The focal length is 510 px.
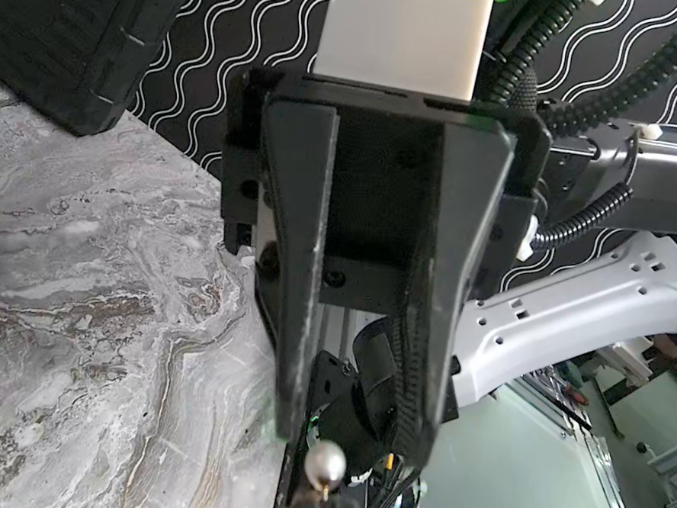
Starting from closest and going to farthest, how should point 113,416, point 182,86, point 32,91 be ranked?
point 113,416 < point 32,91 < point 182,86

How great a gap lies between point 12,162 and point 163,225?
140 mm

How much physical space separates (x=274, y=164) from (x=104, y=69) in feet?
1.344

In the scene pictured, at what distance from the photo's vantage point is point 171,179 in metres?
0.579

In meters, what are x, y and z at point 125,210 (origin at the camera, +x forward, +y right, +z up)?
(0.499, -0.211, 0.041)

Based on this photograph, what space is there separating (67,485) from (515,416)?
0.635 meters

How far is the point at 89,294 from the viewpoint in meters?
0.409

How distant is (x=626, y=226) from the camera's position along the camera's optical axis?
1.004ft

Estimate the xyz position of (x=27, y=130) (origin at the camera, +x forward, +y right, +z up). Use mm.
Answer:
(478, -296, 110)

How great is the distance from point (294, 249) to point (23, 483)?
0.275m

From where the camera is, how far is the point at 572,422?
87.8 cm

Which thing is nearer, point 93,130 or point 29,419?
point 29,419

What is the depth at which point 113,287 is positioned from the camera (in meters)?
0.429

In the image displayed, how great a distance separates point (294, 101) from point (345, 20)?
29 mm

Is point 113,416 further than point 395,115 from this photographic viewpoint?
Yes

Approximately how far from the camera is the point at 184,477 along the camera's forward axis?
1.203 feet

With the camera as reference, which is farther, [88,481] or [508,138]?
[88,481]

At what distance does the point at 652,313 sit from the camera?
0.363 meters

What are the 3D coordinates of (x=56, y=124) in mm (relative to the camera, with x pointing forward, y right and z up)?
(508, -285, 123)

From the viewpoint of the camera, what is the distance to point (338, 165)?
15.9 cm

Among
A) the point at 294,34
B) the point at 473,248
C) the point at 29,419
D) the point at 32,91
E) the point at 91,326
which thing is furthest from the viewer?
the point at 294,34

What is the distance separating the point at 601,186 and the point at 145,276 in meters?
0.370

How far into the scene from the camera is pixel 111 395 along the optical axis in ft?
1.207
